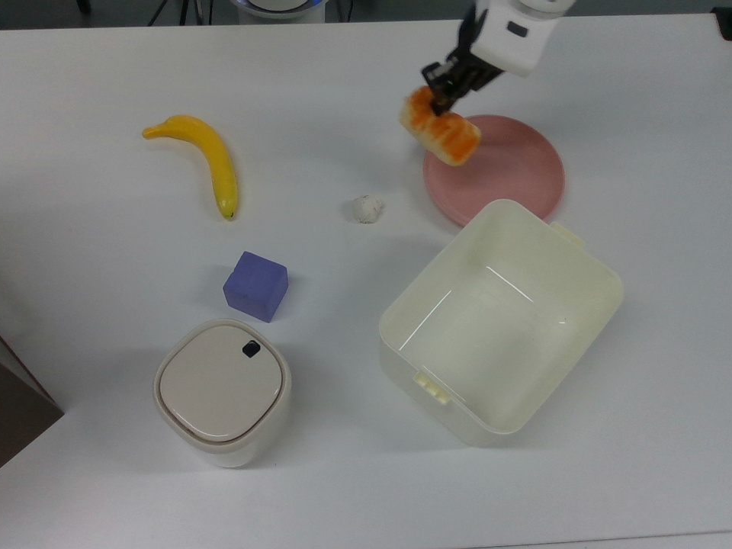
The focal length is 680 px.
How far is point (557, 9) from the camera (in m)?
0.653
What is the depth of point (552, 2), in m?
0.643
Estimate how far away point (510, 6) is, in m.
0.654
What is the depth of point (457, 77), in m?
0.778
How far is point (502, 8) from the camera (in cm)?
65.4
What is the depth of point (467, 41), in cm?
73.1
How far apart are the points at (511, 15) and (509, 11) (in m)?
0.004
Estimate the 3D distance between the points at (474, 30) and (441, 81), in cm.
7.5
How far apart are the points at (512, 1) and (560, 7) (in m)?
0.047
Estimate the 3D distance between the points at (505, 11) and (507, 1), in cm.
1.0
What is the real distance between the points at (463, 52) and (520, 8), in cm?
9.7
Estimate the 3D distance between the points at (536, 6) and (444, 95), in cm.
17.4
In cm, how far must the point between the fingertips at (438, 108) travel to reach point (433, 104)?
1.7
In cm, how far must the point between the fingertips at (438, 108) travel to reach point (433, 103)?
1.9
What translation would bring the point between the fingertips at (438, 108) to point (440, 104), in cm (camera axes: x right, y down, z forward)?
-0.3, 0.1, -2.9
